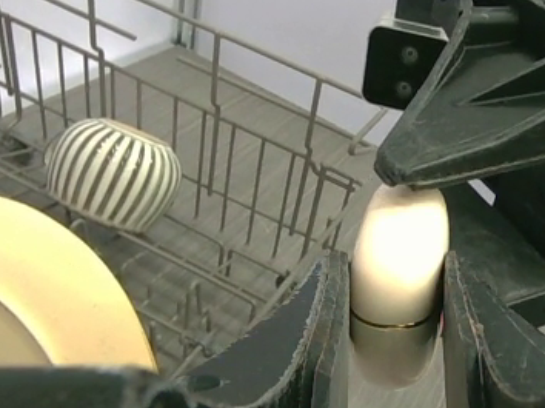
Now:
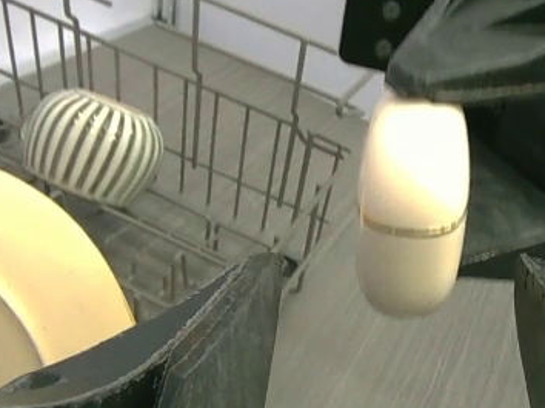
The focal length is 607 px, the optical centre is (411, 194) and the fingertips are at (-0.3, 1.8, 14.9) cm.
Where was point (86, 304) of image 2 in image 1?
[107, 336]
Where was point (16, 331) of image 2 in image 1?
[39, 360]
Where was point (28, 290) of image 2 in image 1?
[53, 322]
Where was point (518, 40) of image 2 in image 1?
[501, 115]
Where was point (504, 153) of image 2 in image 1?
[502, 207]
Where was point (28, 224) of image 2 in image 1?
[54, 259]
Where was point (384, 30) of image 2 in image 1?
[403, 73]
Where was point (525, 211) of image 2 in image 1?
[514, 271]
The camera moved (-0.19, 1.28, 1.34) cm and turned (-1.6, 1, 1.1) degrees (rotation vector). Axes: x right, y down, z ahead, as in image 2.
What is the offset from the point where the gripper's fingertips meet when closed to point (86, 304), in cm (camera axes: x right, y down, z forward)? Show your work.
Same point in image 1: (107, 336)
Lens distortion: small
Corrected for the turn = (107, 336) rotated by (1.6, -1, -1.1) degrees = (98, 325)
Parallax in y = 325 - 304 = 21 px
Pixels from centre = 325 - 194 = 131 px
Depth = (focal length * move down - pixels from centre * move ahead) / parallax = (607 * 1.28 - 131 * 1.34) / 21 = (776.96 - 175.54) / 21 = 601.42 / 21 = 28.6 cm
Right of the camera: about -15.5 cm
Down from the camera: about 5.2 cm
Offset = (right, down, depth) - fingertips = (-15.5, 5.2, 28.6) - (-0.3, 1.8, 14.9) = (-15.2, 3.4, 13.7) cm
Between the fingers? no
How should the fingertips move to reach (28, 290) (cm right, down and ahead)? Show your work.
Same point in image 1: (53, 322)
Lens distortion: small
Corrected for the turn = (53, 322) rotated by (1.6, -1, -1.1) degrees = (43, 313)
Parallax in y = 313 - 290 = 23 px
Pixels from centre = 313 - 194 = 119 px
Depth = (focal length * move down - pixels from centre * move ahead) / parallax = (607 * 1.28 - 119 * 1.34) / 23 = (776.96 - 159.46) / 23 = 617.5 / 23 = 26.8 cm
Right of the camera: about -17.1 cm
Down from the camera: about 4.3 cm
Offset = (right, down, depth) - fingertips = (-17.1, 4.3, 26.8) - (-0.3, 1.8, 14.9) = (-16.8, 2.5, 11.9) cm
Between the fingers? no
